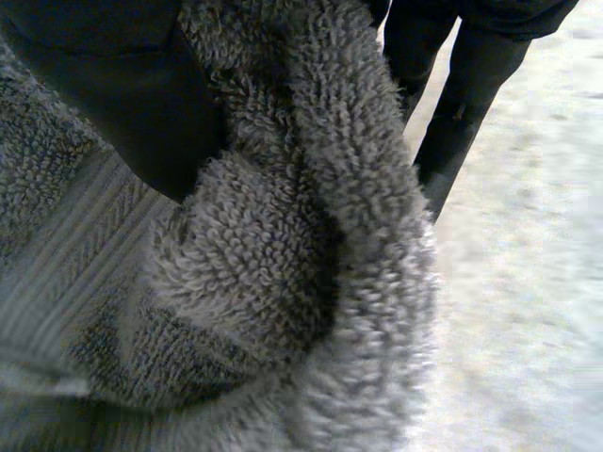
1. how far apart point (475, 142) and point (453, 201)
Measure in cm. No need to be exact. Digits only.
9
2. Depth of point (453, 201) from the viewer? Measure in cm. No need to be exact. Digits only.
55
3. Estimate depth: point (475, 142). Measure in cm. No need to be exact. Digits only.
55
